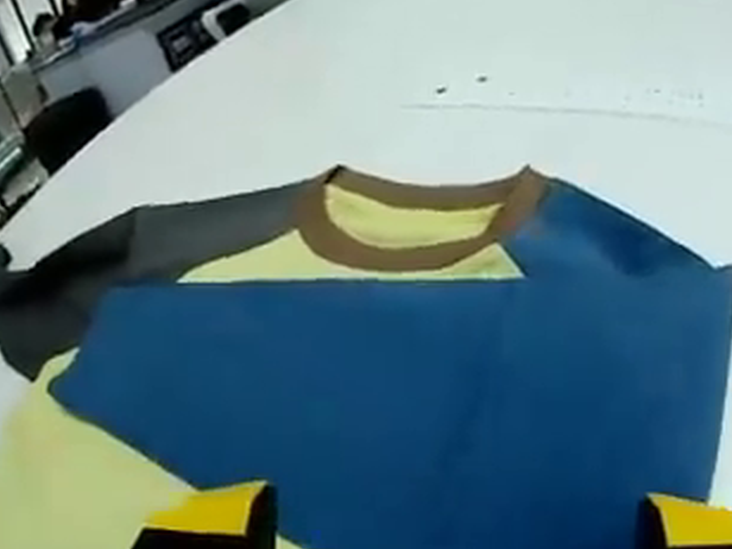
What's the distance from my viewpoint to the surface at [564, 79]?
[A] 0.163 metres
[B] 0.079 metres
[C] 0.334 metres
Answer: C
Depth of the surface at [48, 46] from the viewer?
[A] 11.639 metres
[B] 2.502 metres
[C] 1.160 metres
[D] 5.396 metres
Answer: B
Which is at a greater distance from the camera, the surface at [203, 295] or the surface at [452, 338]?
[A] the surface at [203, 295]
[B] the surface at [452, 338]
Answer: A
Depth to the surface at [312, 322], please.
[A] 0.872 metres
[B] 0.441 metres
[C] 0.223 metres
[D] 1.725 metres
Answer: C
closer to camera: the surface at [445, 236] or the surface at [243, 122]?
[A] the surface at [445, 236]
[B] the surface at [243, 122]
Answer: A
Please give distance of the surface at [312, 322] from the surface at [48, 46].
[A] 14.780 metres
[B] 3.404 metres
[C] 7.093 metres
Answer: B
Give an estimate of the distance between the surface at [203, 295] and the surface at [445, 236].
[A] 0.195 metres
[B] 0.130 metres
Answer: B
